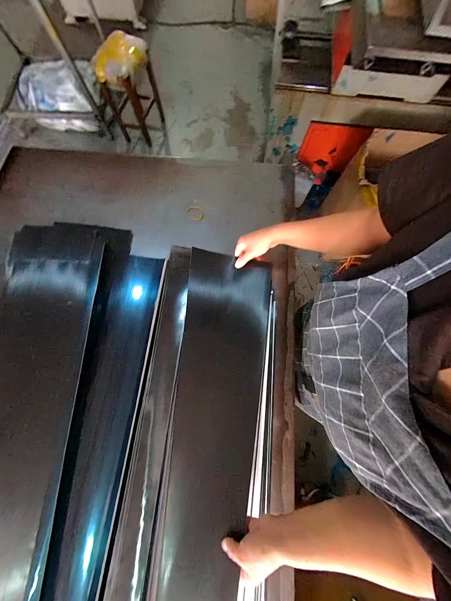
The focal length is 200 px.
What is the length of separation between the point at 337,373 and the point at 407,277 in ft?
0.441

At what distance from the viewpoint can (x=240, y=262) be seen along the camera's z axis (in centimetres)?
49.5

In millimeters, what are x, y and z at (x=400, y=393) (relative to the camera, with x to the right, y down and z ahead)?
(158, 84, 177)

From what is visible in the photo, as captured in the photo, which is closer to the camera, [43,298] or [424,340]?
[424,340]

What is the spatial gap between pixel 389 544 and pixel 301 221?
0.525 metres

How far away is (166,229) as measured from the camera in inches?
22.17

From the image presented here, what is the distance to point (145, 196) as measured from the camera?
22.58 inches

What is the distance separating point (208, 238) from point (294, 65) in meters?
1.601

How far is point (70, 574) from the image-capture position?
47.9cm

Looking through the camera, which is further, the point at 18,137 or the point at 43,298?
the point at 18,137

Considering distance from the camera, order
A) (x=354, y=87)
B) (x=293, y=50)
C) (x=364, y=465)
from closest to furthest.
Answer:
(x=364, y=465) < (x=354, y=87) < (x=293, y=50)

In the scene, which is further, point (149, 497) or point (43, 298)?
point (43, 298)

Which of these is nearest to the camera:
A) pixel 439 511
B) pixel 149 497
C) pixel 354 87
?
pixel 439 511

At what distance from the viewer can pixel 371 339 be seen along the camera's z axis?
0.211m

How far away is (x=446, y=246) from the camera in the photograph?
158 mm

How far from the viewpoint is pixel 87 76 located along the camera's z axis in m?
1.355

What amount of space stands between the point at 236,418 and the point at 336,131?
5.297 ft

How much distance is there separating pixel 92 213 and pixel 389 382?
72.0cm

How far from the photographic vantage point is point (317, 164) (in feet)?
4.509

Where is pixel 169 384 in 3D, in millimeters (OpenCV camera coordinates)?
(-167, 248, 581)

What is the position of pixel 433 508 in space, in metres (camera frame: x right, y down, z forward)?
(0.163, 0.163, 0.154)

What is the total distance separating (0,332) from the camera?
1.766ft

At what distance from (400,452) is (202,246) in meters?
0.536
